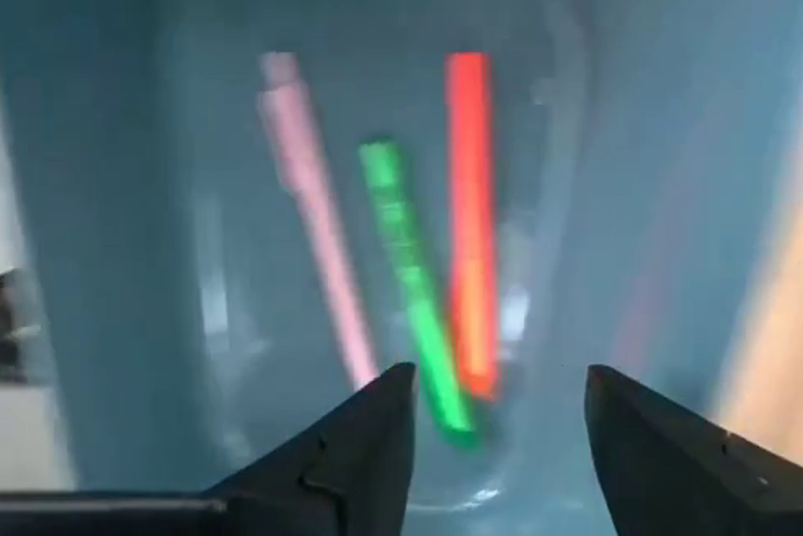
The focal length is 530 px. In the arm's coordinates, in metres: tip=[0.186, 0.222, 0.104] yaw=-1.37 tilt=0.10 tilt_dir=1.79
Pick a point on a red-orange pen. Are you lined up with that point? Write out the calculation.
Red-orange pen: at (470, 214)
Going straight down, the gripper lands at: (517, 247)
Offset right in the image ≈ -0.020 m
Offset up in the image ≈ 0.014 m
Image right, in the arm's axes = (cos(yaw), sin(yaw)) = (cos(-1.37), sin(-1.37)) = (0.199, -0.980)
Image up, in the arm's axes = (-sin(yaw), cos(yaw)) = (0.980, 0.199)
Move = offset right × image right + offset up × image up = -0.020 × (0.199, -0.980) + 0.014 × (0.980, 0.199) = (0.010, 0.022) m
Target = tip + move = (0.186, 0.222) + (0.010, 0.022) = (0.196, 0.244) m
Distance to move = √(0.010² + 0.022²) = 0.024 m
Lined up (within 0.02 m)? 0.024 ≥ 0.02, so no
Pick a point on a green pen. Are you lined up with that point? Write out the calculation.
Green pen: at (412, 285)
Going straight down, the gripper lands at: (517, 247)
Offset right in the image ≈ -0.044 m
Offset up in the image ≈ -0.015 m
Image right, in the arm's axes = (cos(yaw), sin(yaw)) = (cos(-1.37), sin(-1.37)) = (0.199, -0.980)
Image up, in the arm's axes = (-sin(yaw), cos(yaw)) = (0.980, 0.199)
Move = offset right × image right + offset up × image up = -0.044 × (0.199, -0.980) + (-0.015) × (0.980, 0.199) = (-0.023, 0.040) m
Target = tip + move = (0.186, 0.222) + (-0.023, 0.040) = (0.163, 0.262) m
Distance to move = √((-0.023)² + 0.040²) = 0.046 m
Lined up (within 0.02 m)? 0.046 ≥ 0.02, so no
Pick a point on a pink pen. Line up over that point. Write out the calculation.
Pink pen: at (315, 231)
Going straight down, the gripper lands at: (517, 247)
Offset right in the image ≈ -0.083 m
Offset up in the image ≈ 0.008 m
Image right, in the arm's axes = (cos(yaw), sin(yaw)) = (cos(-1.37), sin(-1.37)) = (0.199, -0.980)
Image up, in the arm's axes = (-sin(yaw), cos(yaw)) = (0.980, 0.199)
Move = offset right × image right + offset up × image up = -0.083 × (0.199, -0.980) + 0.008 × (0.980, 0.199) = (-0.009, 0.083) m
Target = tip + move = (0.186, 0.222) + (-0.009, 0.083) = (0.177, 0.305) m
Distance to move = √((-0.009)² + 0.083²) = 0.083 m
Lined up before the move (within 0.02 m)? 0.083 ≥ 0.02, so no
